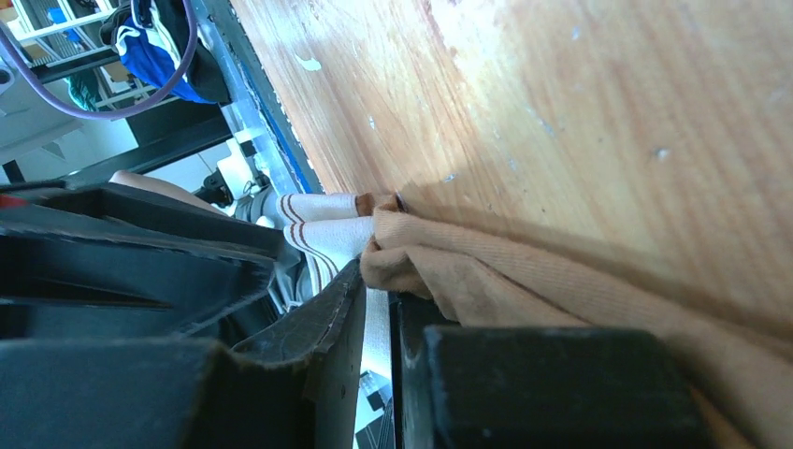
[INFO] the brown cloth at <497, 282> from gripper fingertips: 7.8cm
